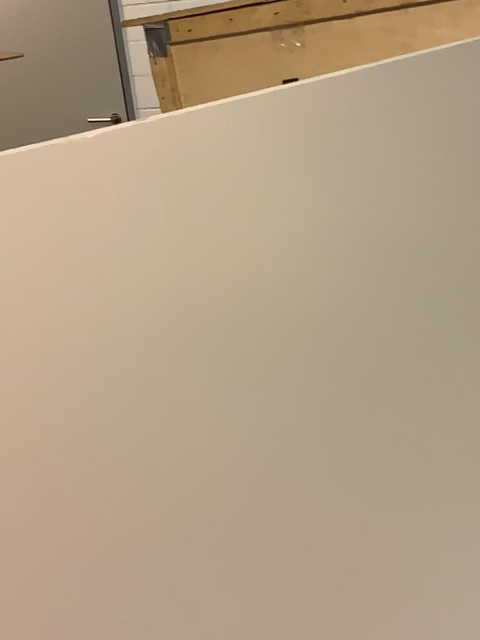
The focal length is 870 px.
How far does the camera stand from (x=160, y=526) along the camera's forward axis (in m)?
1.13

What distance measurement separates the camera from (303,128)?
1.24 meters

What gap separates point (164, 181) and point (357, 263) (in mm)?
395

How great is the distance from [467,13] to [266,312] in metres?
0.86

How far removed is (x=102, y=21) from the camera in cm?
380

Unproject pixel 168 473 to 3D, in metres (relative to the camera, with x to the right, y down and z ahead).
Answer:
(-0.09, 0.19, 1.13)

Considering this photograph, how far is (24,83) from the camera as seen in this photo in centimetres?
404

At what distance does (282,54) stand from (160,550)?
1.14m

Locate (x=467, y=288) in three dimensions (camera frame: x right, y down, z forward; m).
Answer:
(0.42, -0.06, 1.58)

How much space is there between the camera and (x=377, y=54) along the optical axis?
1756mm

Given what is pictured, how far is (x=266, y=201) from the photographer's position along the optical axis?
121 centimetres

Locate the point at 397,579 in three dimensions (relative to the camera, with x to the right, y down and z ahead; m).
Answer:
(0.27, 0.43, 1.48)

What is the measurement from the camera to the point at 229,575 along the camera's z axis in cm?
121

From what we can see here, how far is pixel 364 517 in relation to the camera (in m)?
1.41

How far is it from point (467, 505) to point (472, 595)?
165 millimetres

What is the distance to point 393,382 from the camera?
1.45 metres
